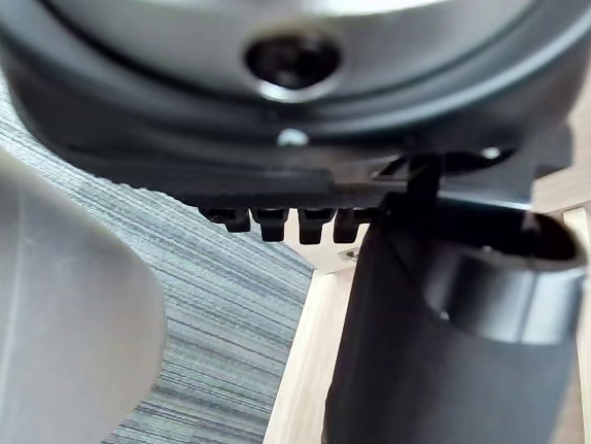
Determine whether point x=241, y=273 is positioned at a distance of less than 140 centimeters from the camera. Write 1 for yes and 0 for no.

1

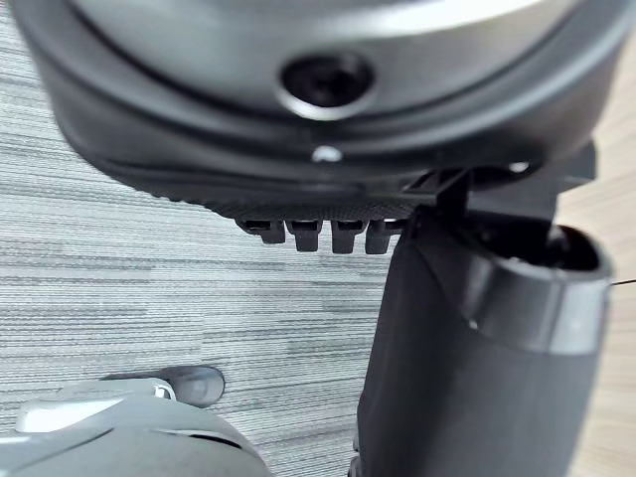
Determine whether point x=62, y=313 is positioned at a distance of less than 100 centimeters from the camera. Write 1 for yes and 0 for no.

1

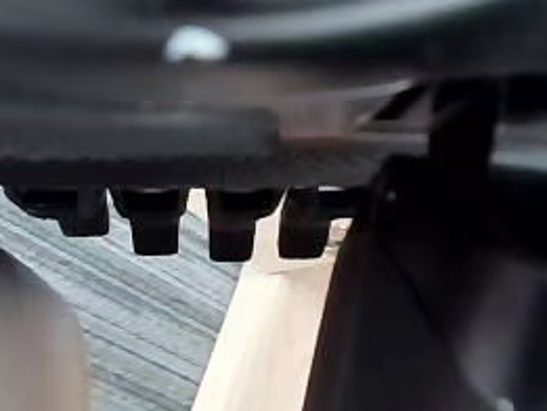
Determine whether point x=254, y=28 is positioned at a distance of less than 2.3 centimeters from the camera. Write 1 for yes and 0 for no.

0

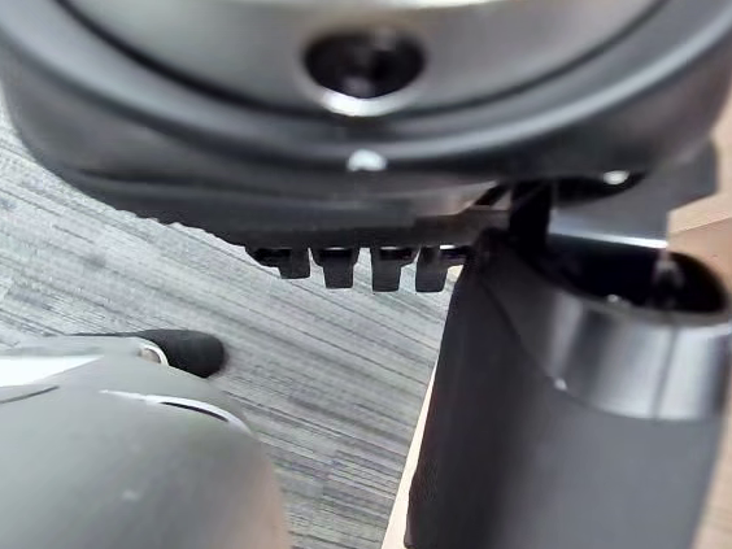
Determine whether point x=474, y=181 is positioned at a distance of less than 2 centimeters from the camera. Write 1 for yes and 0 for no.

0

